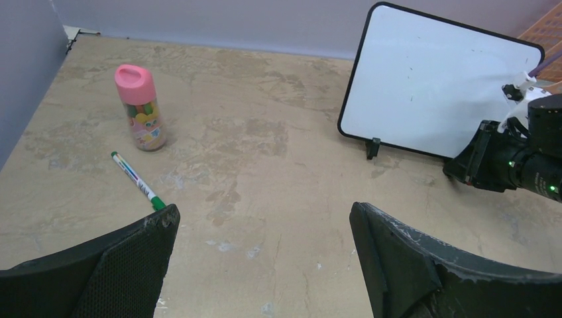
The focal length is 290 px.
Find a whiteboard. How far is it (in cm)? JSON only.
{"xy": [436, 65], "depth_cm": 43.9}
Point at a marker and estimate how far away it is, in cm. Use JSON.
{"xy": [123, 165], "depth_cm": 39.5}
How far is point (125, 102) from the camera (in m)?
0.35
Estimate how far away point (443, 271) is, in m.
0.07
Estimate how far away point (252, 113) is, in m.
0.51
